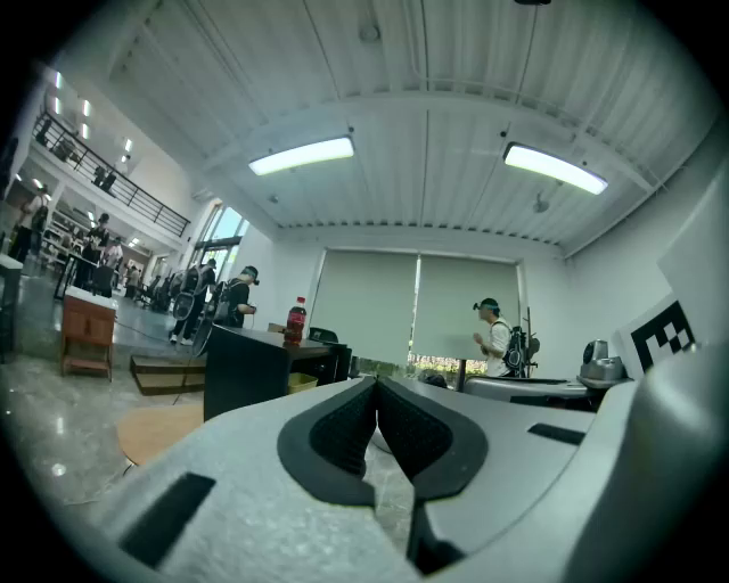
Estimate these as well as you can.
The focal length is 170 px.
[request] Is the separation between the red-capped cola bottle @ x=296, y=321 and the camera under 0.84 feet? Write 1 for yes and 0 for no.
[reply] 0
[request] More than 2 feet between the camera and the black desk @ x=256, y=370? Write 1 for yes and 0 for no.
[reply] 0
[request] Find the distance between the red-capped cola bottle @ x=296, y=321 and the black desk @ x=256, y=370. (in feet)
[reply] 0.6
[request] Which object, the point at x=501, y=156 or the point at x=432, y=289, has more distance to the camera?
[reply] point at x=432, y=289
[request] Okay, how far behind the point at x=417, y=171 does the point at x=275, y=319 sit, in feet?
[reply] 3.6
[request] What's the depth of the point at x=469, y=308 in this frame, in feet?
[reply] 8.1
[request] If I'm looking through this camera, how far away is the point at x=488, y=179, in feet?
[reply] 4.9
